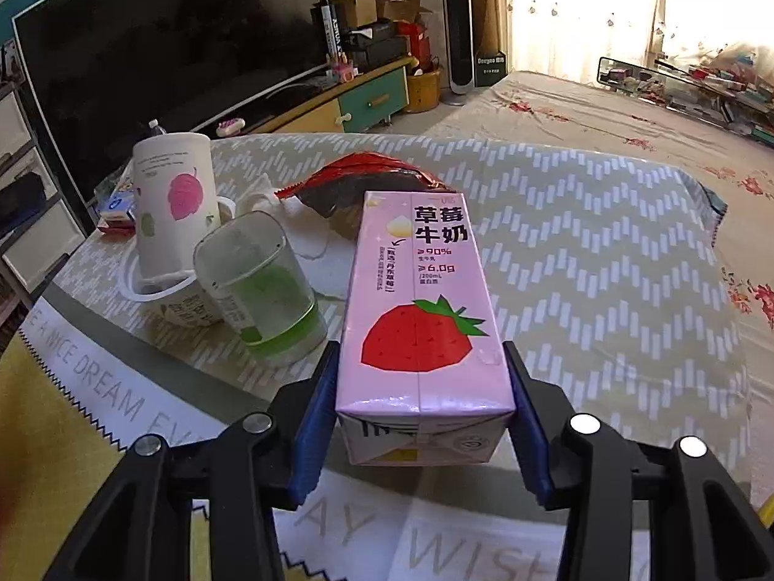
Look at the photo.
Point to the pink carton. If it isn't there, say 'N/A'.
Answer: [420, 311]
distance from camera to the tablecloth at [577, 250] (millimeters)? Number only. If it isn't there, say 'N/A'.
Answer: 224
